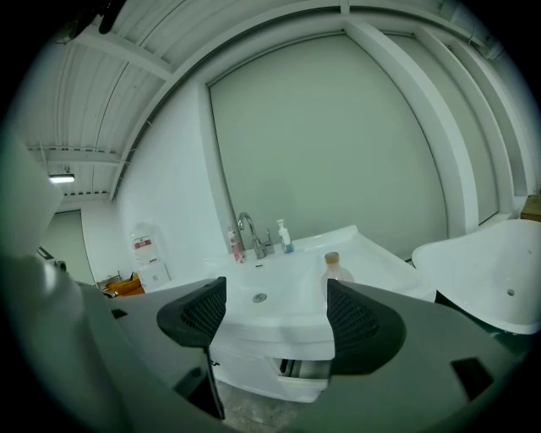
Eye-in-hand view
> Depth estimate for the bottle located at x=334, y=269, please.
a: 9.4 inches
b: 4.3 inches
c: 2.0 inches
a
> If you measured straight from the spot at pixel x=251, y=125 to the bottle located at x=334, y=269 with a ruler, what would you get?
a: 72.1 inches
b: 40.3 inches
b
> Distance of the spot at pixel x=366, y=167 from the lens?
a: 24.6 inches
b: 53.7 inches
a
> What's the distance from my viewpoint to the spot at pixel x=175, y=157?
a: 35.9 inches
b: 58.3 inches
a
> How much distance separates the camera from the spot at pixel x=389, y=211?
a: 23.5 inches
b: 42.6 inches
a
